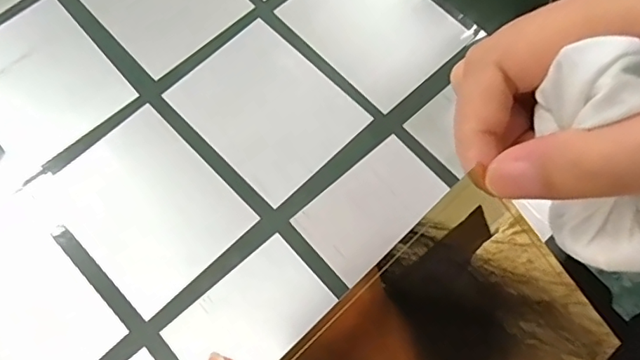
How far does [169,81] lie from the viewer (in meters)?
0.315

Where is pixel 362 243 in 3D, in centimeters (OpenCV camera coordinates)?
(2.3, 3.4, 28.2)

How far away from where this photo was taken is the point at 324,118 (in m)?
0.308

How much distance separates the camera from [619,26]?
14.2cm

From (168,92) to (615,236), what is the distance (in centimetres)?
24.6

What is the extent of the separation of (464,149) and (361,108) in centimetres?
15.2

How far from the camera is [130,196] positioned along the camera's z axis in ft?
1.064

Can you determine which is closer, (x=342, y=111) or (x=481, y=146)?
(x=481, y=146)

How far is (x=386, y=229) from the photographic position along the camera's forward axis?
28.5 centimetres

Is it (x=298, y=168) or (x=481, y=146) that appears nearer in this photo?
(x=481, y=146)

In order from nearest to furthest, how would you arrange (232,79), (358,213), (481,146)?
(481,146) < (358,213) < (232,79)

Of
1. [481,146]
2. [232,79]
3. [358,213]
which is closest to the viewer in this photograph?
[481,146]

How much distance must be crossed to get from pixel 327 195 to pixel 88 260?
13.5 centimetres

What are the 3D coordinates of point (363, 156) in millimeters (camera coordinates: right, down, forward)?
(25, -13, 300)

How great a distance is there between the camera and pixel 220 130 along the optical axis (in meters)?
0.303

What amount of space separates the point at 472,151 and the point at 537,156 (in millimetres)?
21

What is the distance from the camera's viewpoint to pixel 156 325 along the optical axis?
26.2cm

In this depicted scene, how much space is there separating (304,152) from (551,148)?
174 millimetres

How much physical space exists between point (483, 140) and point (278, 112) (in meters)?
0.170

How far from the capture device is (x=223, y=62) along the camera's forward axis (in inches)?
12.63

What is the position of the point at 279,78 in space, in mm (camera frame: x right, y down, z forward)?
(-25, -62, 317)

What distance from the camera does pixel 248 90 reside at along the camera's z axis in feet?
1.032
